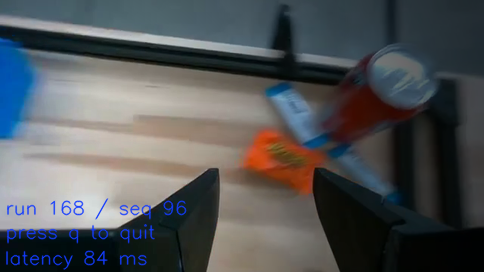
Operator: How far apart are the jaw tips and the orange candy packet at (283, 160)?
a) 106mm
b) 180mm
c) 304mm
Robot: b
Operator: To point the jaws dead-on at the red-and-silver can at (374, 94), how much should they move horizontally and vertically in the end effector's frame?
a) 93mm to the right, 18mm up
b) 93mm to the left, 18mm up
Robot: a
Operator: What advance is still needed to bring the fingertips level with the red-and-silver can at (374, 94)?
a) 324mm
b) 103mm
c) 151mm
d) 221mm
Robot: b
